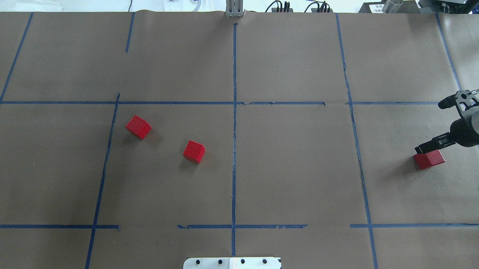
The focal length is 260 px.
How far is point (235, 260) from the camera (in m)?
0.709
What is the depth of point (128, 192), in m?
0.789
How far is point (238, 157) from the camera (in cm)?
82.8
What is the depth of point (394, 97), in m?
0.910
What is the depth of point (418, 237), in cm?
75.0
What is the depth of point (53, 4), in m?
1.185
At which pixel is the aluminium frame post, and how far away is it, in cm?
(234, 8), 99.1 cm
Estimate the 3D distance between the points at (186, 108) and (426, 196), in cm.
80.1
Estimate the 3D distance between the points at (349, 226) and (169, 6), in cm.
114.7
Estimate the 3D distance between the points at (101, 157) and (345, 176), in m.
0.767
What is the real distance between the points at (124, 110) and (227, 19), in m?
0.522
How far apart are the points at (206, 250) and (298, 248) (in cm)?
25.9
